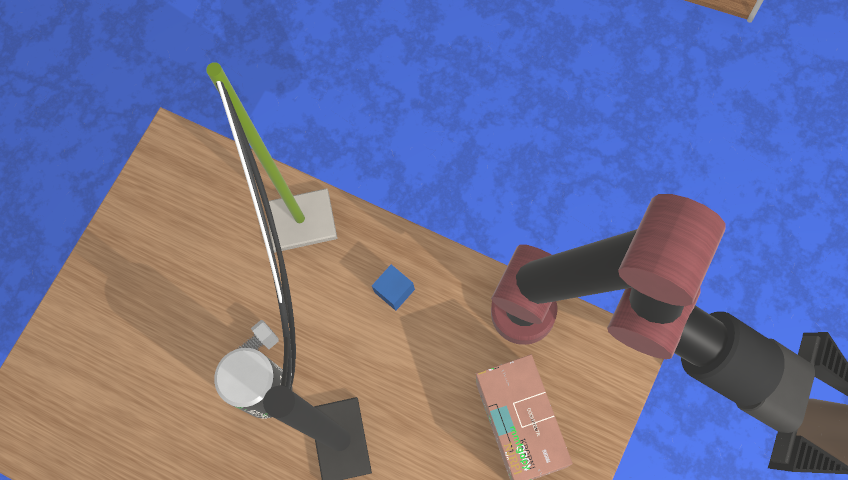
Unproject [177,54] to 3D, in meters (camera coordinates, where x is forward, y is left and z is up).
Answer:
(2.185, 0.572, 0.431)

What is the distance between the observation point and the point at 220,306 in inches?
46.88

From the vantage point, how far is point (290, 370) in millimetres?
854

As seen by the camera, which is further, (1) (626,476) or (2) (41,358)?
(1) (626,476)

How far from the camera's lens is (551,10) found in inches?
85.28

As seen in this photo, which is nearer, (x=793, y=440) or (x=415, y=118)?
(x=793, y=440)

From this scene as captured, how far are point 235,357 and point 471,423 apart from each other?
0.294 metres

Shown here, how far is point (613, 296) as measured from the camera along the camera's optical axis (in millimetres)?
1964

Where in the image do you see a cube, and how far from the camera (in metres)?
[393,287], 1.148 metres

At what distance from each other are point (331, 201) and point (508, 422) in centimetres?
37.4

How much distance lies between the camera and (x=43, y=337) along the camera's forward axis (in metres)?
1.192

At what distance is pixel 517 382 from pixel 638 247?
0.389 m

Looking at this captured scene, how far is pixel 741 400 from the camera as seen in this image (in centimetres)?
86.8

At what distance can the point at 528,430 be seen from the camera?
1.049 metres

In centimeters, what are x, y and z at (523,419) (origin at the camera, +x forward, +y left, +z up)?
(105.3, -11.1, -20.1)

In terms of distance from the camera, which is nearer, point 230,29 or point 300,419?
point 300,419

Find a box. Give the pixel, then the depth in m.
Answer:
(522, 419), 1.053 m

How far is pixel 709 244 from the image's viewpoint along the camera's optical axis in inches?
27.89

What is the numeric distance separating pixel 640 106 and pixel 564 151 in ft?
0.658
